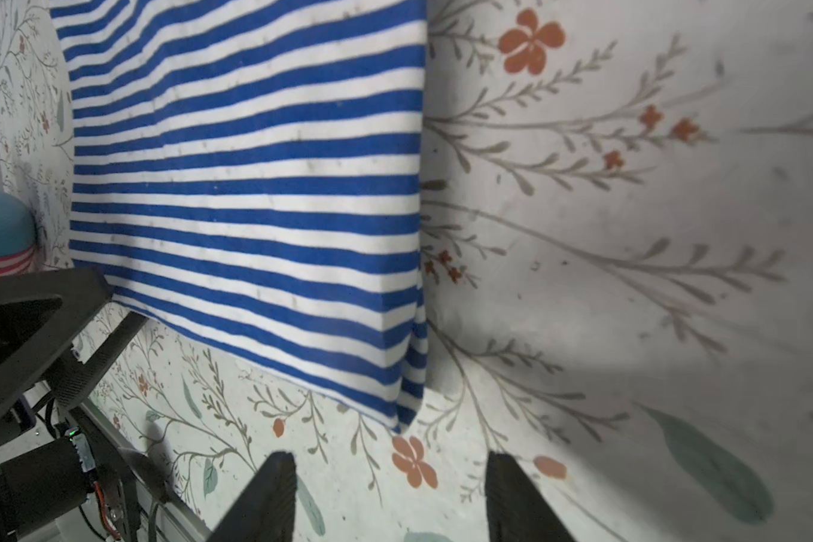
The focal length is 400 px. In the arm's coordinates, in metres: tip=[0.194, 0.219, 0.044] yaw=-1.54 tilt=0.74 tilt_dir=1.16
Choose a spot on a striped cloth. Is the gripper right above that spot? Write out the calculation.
Striped cloth: at (241, 14)
Going straight down, the gripper lands at: (465, 414)
Offset right in the image ~ -0.070 m
Offset up in the image ~ 0.113 m
Image right, in the arm's axes = (cos(yaw), sin(yaw)) = (cos(-1.54), sin(-1.54)) = (0.031, -1.000)
Image up, in the arm's axes = (-sin(yaw), cos(yaw)) = (1.000, 0.031)
Move = offset right * image right + offset up * image up = -0.070 * (0.031, -1.000) + 0.113 * (1.000, 0.031) = (0.111, 0.074) m
Target = tip + move = (0.194, 0.219) + (0.111, 0.074) = (0.305, 0.293) m
Distance to move = sqrt(0.111**2 + 0.074**2) = 0.133 m
Lined up (within 0.02 m)? 0.133 >= 0.02, so no
